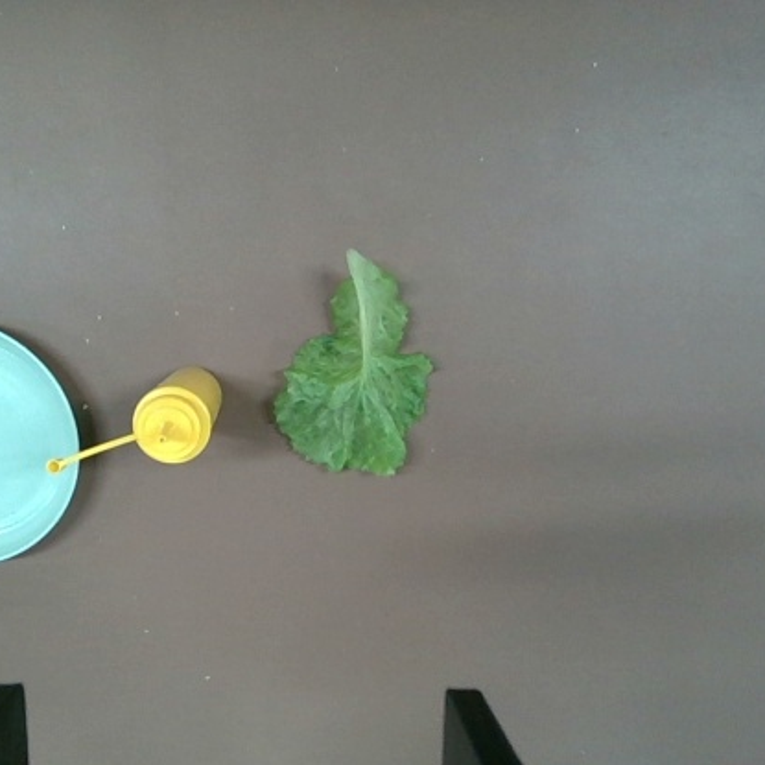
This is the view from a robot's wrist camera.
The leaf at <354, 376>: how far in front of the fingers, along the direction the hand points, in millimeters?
390
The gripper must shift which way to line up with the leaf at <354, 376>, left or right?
right
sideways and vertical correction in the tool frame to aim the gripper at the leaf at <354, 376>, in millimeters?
65 right; 67 up
